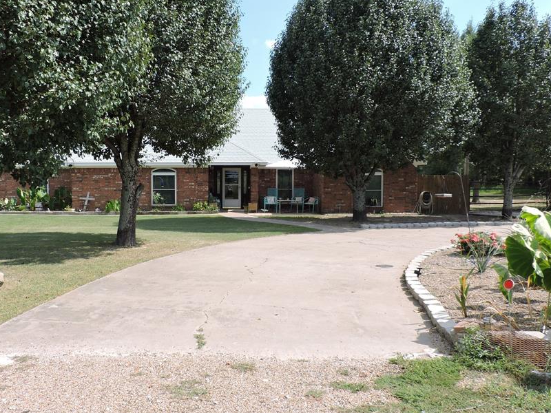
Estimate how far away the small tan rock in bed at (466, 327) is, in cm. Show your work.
Edge pixels: (452, 329), (479, 325)
Actual size ≈ 25.7 cm
Apparent size = √((479 − 452)² + (329 − 325)²) = 27 px
Focal length ≈ 460 px
Depth = focal length × actual size ÷ apparent size = 460 × 25.7 ÷ 27 = 437.9 cm
